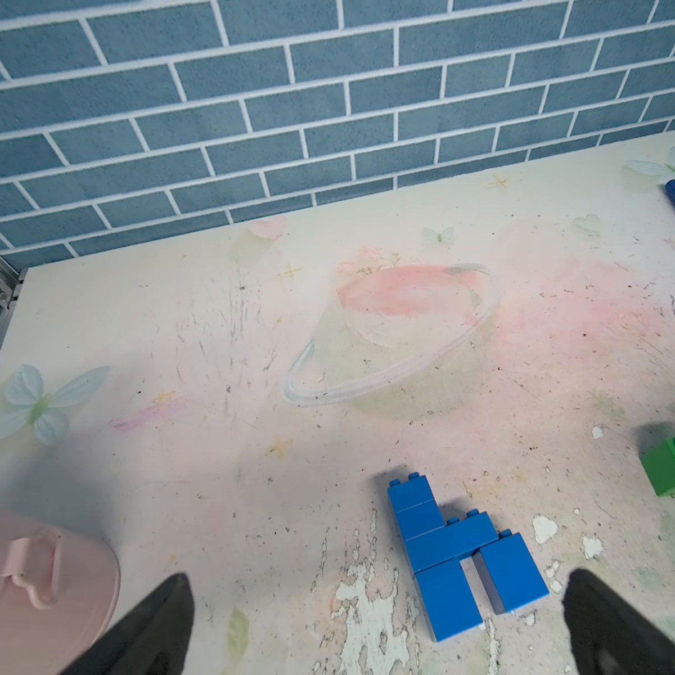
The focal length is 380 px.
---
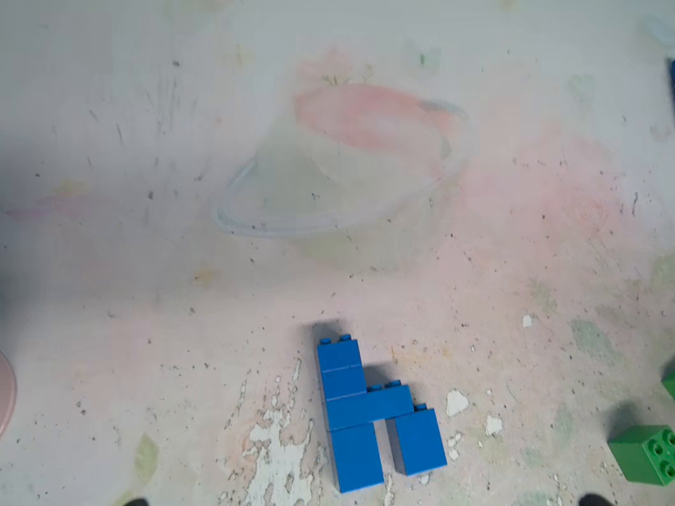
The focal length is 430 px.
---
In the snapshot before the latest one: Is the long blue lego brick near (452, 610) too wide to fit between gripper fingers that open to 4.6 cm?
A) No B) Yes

A) No

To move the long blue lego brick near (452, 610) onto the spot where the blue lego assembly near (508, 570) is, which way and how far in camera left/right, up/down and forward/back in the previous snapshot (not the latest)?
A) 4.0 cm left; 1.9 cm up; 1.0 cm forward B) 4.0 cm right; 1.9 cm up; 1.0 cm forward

B) 4.0 cm right; 1.9 cm up; 1.0 cm forward

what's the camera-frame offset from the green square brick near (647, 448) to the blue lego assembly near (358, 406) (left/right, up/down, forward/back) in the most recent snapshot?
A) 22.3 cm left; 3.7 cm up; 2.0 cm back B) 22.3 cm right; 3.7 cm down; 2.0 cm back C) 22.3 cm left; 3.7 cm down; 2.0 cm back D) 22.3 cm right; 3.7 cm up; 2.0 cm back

A) 22.3 cm left; 3.7 cm up; 2.0 cm back

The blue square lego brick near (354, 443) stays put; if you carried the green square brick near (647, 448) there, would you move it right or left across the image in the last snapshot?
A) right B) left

B) left

